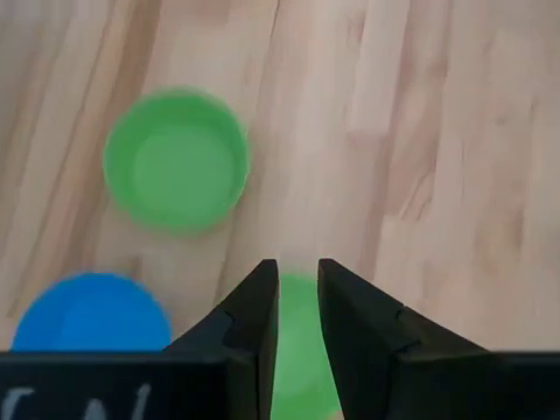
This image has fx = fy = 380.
What's the camera depth reading for the blue bowl near [90, 317], in inches?
=> about 12.4 inches
From where this photo was taken, how far away is the point at [365, 179], in inches?
=> about 14.4 inches
Quick one: depth of the point at [170, 166], in inches?
=> about 13.5 inches
What's the distance to the point at [384, 232] from the camera position, in inches?
=> about 14.2 inches
Find the distance between the point at [245, 390] and the blue bowl near [90, 317]. Measure in inches.
=> about 12.4 inches
Guess how far the point at [372, 168] is from the lens. Measure in inches.
=> about 14.6 inches
